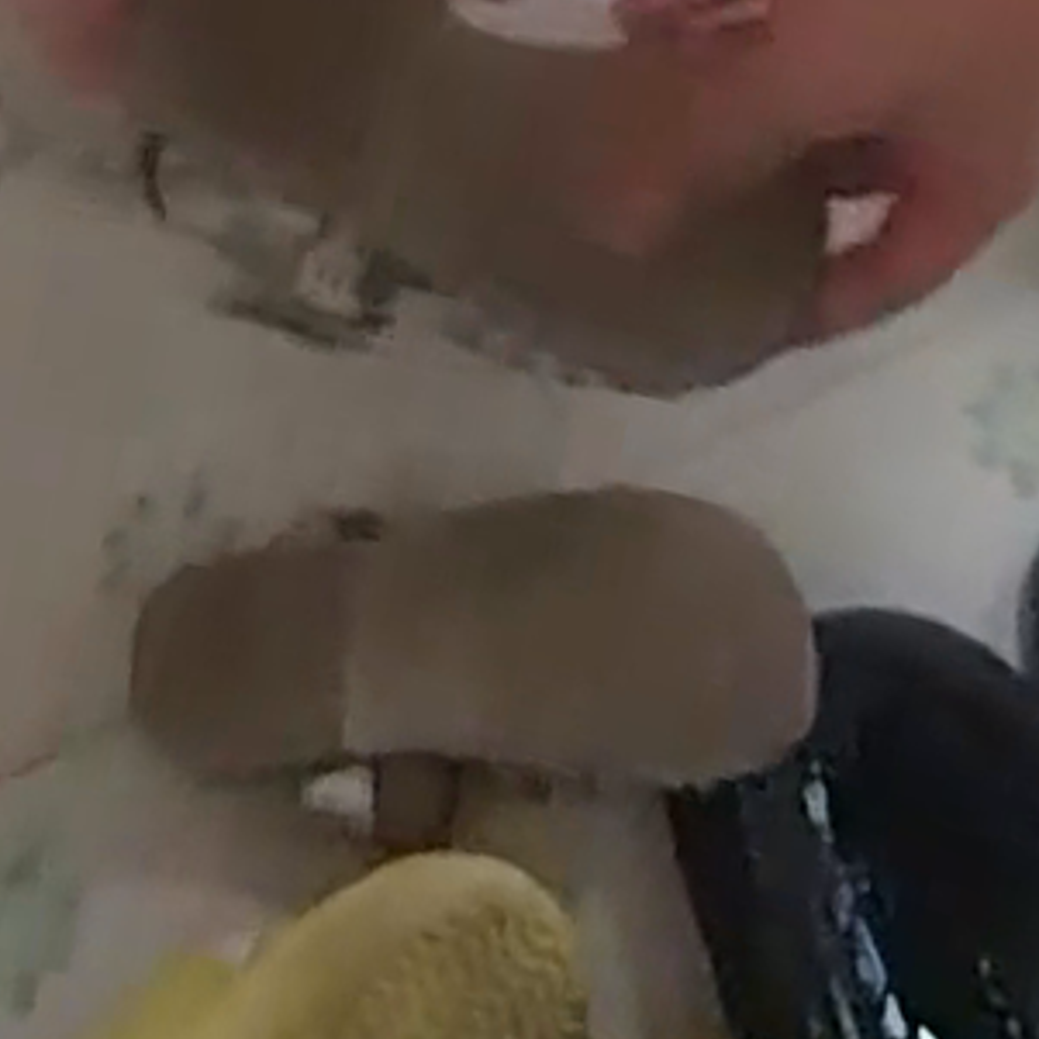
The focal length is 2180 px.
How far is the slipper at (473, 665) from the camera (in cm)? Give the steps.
Edges: (135, 721), (812, 621)
Actual span parallel to the image plane ≈ 16.4 cm
Span in pixels = √((812 - 135)² + (721 - 621)²) = 684 px
Depth = focal length × actual span / span in pixels = 2180 × 16.4 / 684 = 52.3 cm
